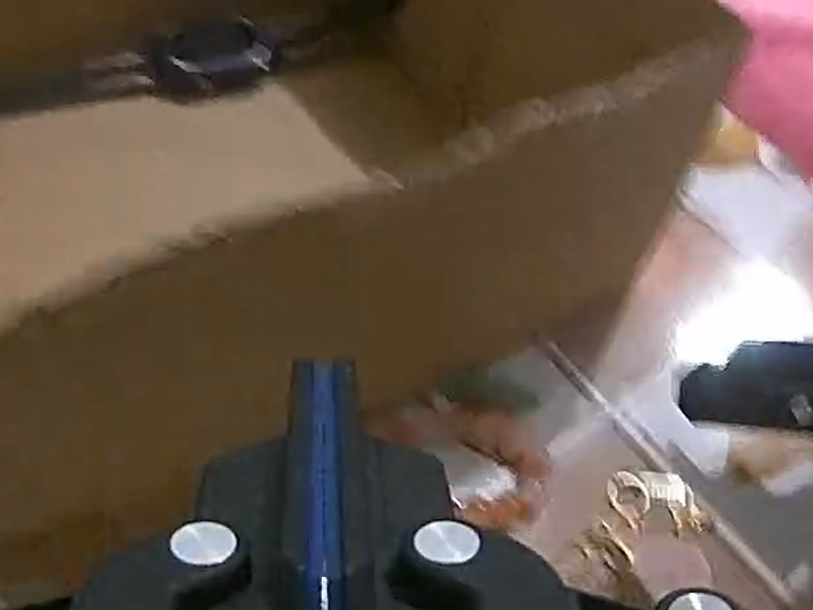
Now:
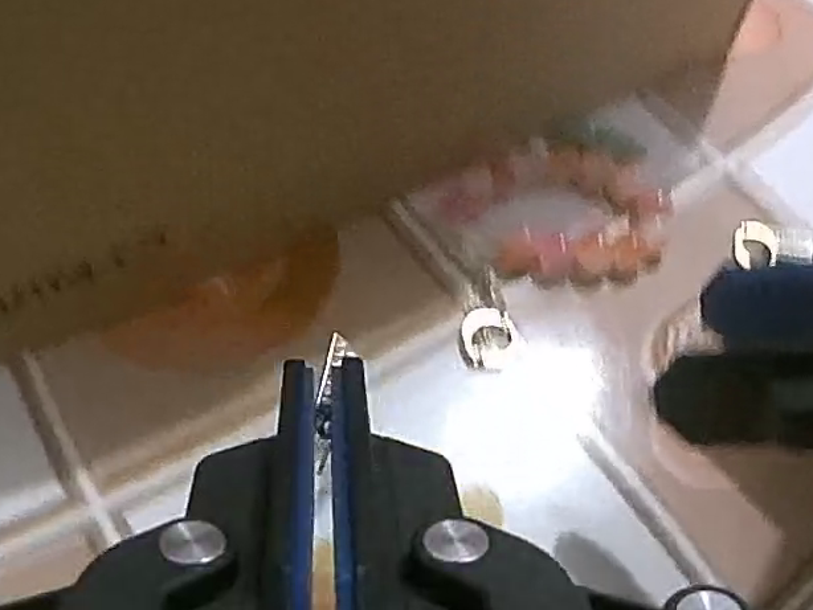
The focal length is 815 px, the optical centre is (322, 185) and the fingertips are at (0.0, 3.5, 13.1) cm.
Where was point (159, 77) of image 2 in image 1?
[92, 426]
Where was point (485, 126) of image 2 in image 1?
[388, 389]
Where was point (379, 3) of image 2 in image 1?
[284, 347]
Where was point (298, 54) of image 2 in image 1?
[212, 392]
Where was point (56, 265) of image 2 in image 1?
[11, 536]
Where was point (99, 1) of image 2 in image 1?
[41, 392]
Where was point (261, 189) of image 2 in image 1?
[182, 473]
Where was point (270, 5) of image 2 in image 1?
[188, 369]
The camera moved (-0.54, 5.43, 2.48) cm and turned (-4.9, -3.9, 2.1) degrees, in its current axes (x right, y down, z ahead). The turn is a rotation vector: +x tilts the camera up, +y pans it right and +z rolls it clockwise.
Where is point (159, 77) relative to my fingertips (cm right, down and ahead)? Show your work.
In image 1: (92, 426)
Lens distortion: significant, but it mostly cancels in the depth
With the camera's turn undone = (92, 426) rotated by (4.9, 3.9, -2.1) degrees = (162, 356)
Parallax in y = 356 - 77 = 279 px
Pixels from centre = 356 - 185 = 171 px
Depth = (focal length · move down - pixels from centre · move ahead) / parallax = (815 · 5.43 - 171 · 2.48) / 279 = (4425.45 - 424.08) / 279 = 4001.37 / 279 = 14.3 cm
Right of the camera = (x - centre x) · depth / focal length = (159 - 322) · 14.3 / 815 = -2.9 cm
Down from the camera = (y - centre y) · depth / focal length = (77 - 185) · 14.3 / 815 = -1.9 cm
From the fingertips = (right, down, depth) - fingertips = (-2.9, -1.9, 14.3) - (0.0, 3.5, 13.1) = (-2.9, -5.4, 1.2) cm
If I closed now, would that point be between the fingertips? no
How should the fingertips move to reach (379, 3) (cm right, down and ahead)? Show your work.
In image 1: (284, 347)
Lens distortion: small
With the camera's turn undone = (284, 347) rotated by (4.9, 3.9, -2.1) degrees = (344, 276)
Parallax in y = 276 - 3 = 273 px
Pixels from centre = 276 - 185 = 91 px
Depth = (focal length · move down - pixels from centre · move ahead) / parallax = (815 · 5.43 - 91 · 2.48) / 273 = (4425.45 - 225.68) / 273 = 4199.77 / 273 = 15.4 cm
Right of the camera = (x - centre x) · depth / focal length = (379 - 322) · 15.4 / 815 = 1.1 cm
Down from the camera = (y - centre y) · depth / focal length = (3 - 185) · 15.4 / 815 = -3.4 cm
From the fingertips = (right, down, depth) - fingertips = (1.1, -3.4, 15.4) - (0.0, 3.5, 13.1) = (1.1, -6.9, 2.3) cm
If I closed now, would that point be between the fingertips? no
